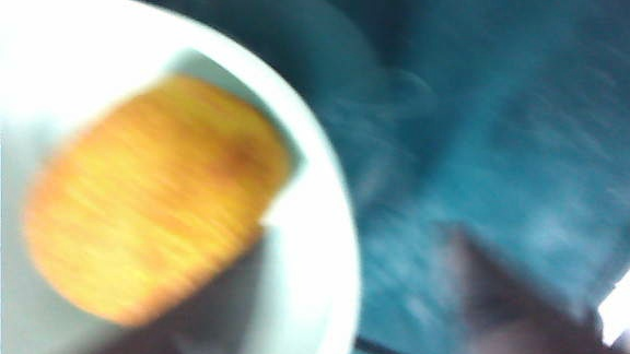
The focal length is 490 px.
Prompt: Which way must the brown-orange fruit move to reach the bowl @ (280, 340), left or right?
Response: Right.

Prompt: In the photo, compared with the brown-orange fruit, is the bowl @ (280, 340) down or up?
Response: Down.

